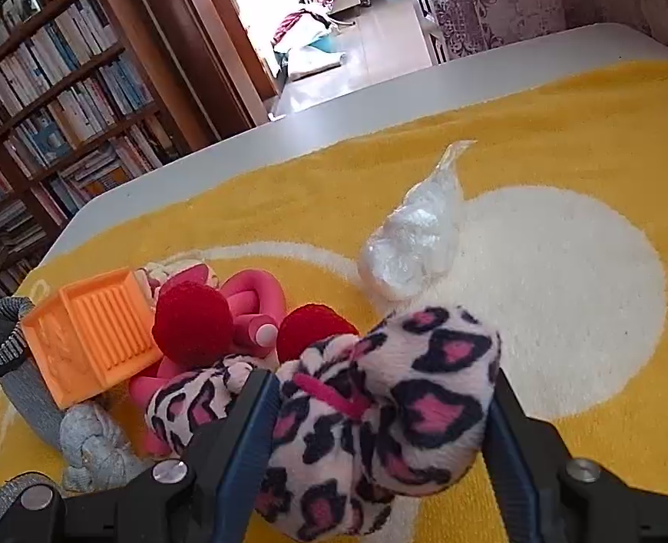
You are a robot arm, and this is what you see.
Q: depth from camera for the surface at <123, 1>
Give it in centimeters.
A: roughly 125.3 centimeters
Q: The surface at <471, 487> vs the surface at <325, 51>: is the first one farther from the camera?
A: no
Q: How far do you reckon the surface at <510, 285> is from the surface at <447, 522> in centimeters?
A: roughly 11.7 centimeters
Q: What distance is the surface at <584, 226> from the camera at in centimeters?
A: roughly 22.1 centimeters
